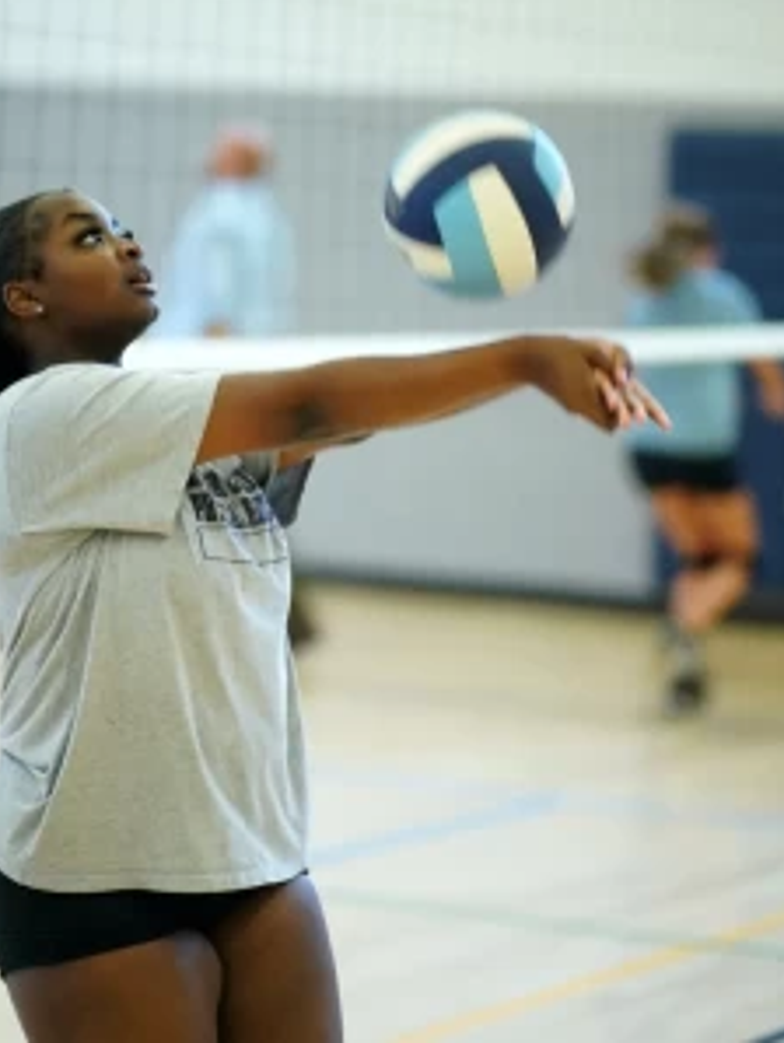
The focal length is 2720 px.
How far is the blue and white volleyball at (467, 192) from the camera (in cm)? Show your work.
Edges: (383, 203), (575, 203)
True size: about 26.4 cm
Size in pixels = 575 - 383 = 192 px
Depth = focal length * true size / size in pixels = 2720 * 26.4 / 192 = 374.0 cm
